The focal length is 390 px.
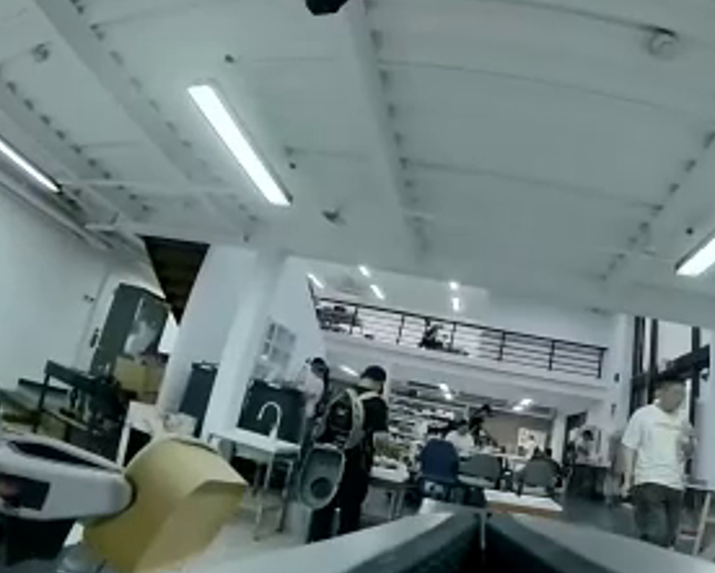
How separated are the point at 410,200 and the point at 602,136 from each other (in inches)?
62.28

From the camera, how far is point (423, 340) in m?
4.62

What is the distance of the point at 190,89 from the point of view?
214.7cm

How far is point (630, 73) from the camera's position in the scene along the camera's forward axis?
1.40 metres

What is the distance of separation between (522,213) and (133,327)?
4.42 meters

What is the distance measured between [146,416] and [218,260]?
184.2 centimetres

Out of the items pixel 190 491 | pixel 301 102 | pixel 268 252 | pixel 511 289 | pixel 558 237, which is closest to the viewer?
pixel 190 491

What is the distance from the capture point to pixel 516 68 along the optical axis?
5.502 ft

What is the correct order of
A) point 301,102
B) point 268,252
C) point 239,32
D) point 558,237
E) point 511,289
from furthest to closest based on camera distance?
point 268,252, point 511,289, point 558,237, point 301,102, point 239,32

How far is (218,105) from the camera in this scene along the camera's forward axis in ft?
7.27

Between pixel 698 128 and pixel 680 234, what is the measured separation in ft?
3.32

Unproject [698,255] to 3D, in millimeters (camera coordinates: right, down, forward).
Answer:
(2043, -244, 1795)

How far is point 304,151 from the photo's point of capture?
116.62 inches

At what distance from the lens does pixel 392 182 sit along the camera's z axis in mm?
2682

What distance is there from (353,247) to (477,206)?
1.50 metres

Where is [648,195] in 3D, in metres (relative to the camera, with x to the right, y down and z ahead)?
(1.820, -0.644, 2.028)

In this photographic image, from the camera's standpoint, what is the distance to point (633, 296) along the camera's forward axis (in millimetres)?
3043

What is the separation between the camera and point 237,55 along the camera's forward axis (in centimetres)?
223.7

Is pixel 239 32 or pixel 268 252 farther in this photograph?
pixel 268 252

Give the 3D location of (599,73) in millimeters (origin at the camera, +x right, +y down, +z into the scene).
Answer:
(1053, -1043, 1485)

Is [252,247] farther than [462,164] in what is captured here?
Yes

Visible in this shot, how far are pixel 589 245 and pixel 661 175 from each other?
1.01 m

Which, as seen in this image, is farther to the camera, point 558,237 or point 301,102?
point 558,237
